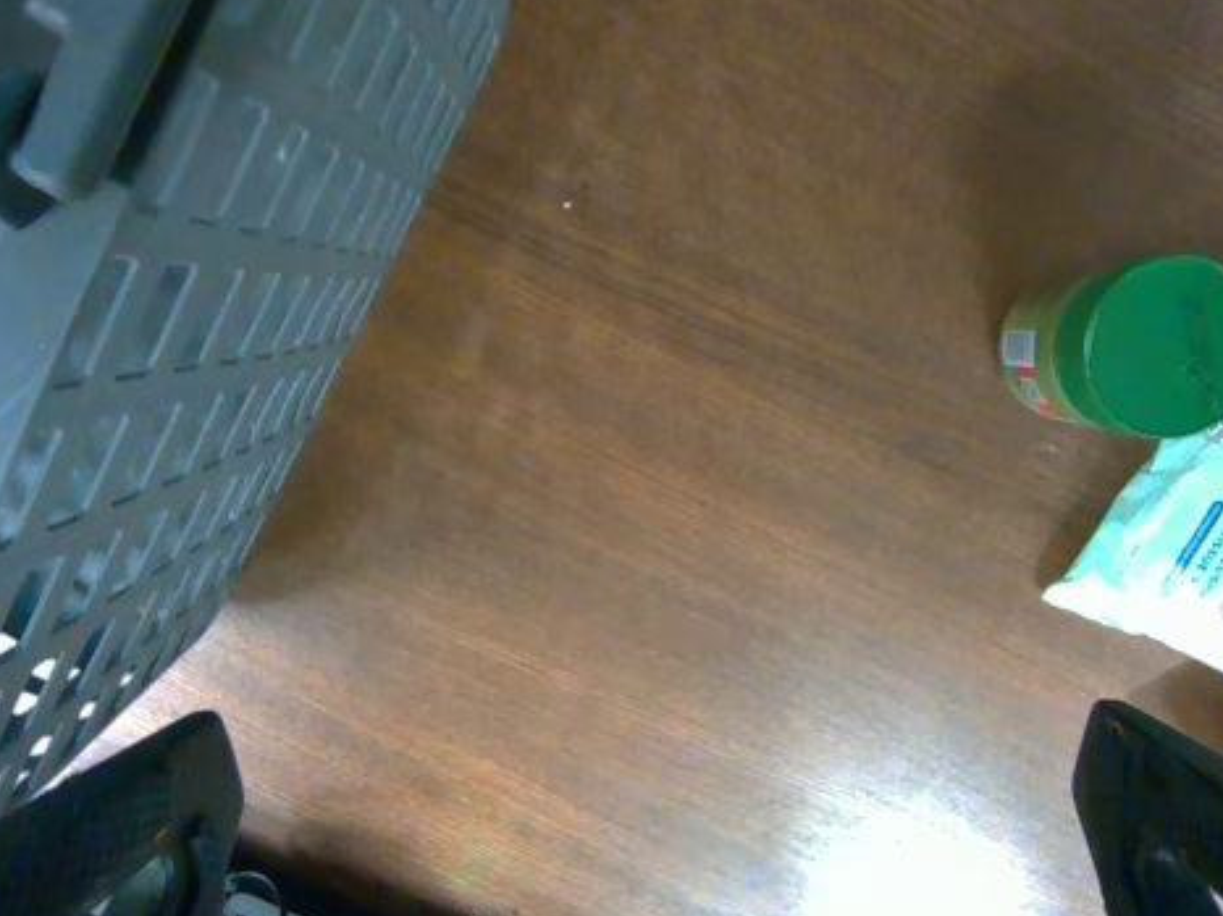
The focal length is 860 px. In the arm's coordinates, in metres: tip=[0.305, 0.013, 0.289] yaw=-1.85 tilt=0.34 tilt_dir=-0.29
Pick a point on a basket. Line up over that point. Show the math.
Basket: pixel (85, 321)
Going straight down, the gripper lands at: (661, 454)
Gap right in the image ≈ -0.103 m
Gap up in the image ≈ 0.050 m
Image right, in the arm's axes = (cos(yaw), sin(yaw)) = (cos(-1.85), sin(-1.85)) = (-0.276, -0.961)
Image up, in the arm's axes = (-sin(yaw), cos(yaw)) = (0.961, -0.276)
Move = gap right * image right + gap up * image up = -0.103 * (-0.276, -0.961) + 0.050 * (0.961, -0.276) = (0.076, 0.085) m
Goal = tip + move = (0.305, 0.013) + (0.076, 0.085) = (0.381, 0.098) m
Length of the move = sqrt(0.076^2 + 0.085^2) = 0.114 m
Lined up before moving (within 0.02 m)? 0.114 >= 0.02, so no
